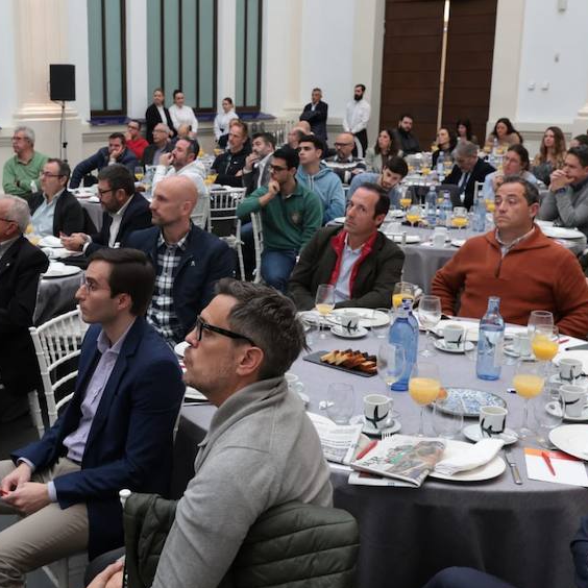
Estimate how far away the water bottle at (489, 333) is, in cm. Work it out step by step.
Opposite edges: (493, 296), (487, 380)
True span ≈ 28.8 cm
Span in pixels = √((493 − 487)² + (380 − 296)²) = 84 px
Focal length ≈ 820 px
Depth = focal length × true span / span in pixels = 820 × 28.8 / 84 = 281.1 cm
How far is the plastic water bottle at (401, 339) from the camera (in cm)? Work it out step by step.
Opposite edges: (403, 299), (403, 391)
True span ≈ 30.5 cm
Span in pixels = 391 − 299 = 92 px
Depth = focal length × true span / span in pixels = 820 × 30.5 / 92 = 271.8 cm
